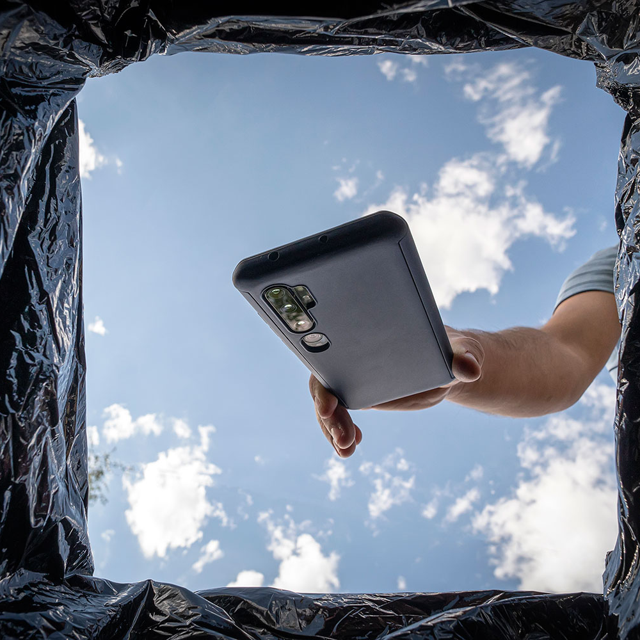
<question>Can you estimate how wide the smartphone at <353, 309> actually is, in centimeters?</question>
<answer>9.4 cm</answer>
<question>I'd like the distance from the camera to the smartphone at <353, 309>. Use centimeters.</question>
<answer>29.3 cm</answer>
